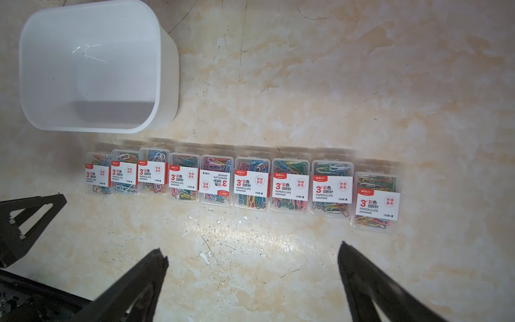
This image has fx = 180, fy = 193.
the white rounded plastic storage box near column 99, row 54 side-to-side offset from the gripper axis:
left 27.5 centimetres
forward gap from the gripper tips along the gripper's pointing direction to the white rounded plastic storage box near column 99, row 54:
29.8 centimetres
